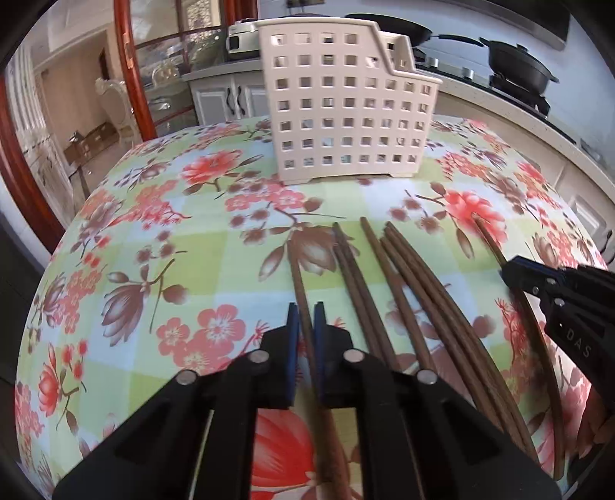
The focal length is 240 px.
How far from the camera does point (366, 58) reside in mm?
126

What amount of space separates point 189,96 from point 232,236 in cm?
142.8

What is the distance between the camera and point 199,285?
0.147 meters

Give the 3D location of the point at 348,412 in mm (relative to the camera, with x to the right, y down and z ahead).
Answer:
(21, 79, 97)

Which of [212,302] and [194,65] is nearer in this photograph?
[212,302]

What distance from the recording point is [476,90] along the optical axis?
0.322m

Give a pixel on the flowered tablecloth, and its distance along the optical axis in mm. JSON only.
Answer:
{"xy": [172, 250], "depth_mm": 170}

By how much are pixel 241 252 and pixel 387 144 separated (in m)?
0.155

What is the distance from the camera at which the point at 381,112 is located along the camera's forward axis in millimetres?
163

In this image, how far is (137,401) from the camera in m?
0.094

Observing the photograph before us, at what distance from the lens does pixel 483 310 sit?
125 mm

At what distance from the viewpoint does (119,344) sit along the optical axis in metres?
0.117

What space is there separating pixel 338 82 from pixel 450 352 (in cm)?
19.5

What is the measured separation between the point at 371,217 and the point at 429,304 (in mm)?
84

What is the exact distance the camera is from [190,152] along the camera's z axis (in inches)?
11.30

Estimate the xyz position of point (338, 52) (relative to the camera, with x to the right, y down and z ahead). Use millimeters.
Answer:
(22, -142, 122)

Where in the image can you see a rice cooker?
(242, 36)

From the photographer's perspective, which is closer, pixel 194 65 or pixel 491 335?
pixel 491 335

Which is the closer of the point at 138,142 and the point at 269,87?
the point at 269,87
